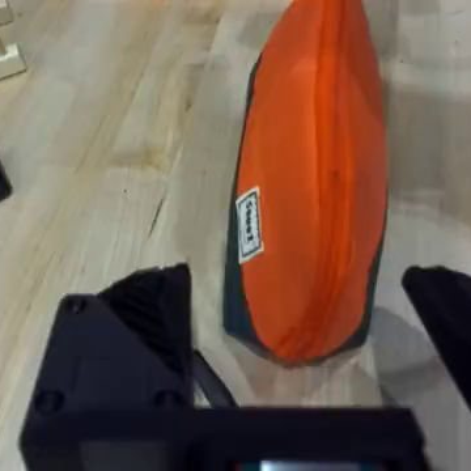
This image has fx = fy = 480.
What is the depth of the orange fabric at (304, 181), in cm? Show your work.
Real size ≈ 7.1 cm
Edges: (238, 181), (386, 181)
Apparent size = 386 − 238 = 148 px
Distance = focal length × real size ÷ apparent size = 480 × 7.1 ÷ 148 = 23.0 cm
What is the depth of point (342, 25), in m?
0.226
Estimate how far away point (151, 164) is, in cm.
32.8
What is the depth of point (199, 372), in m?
0.250
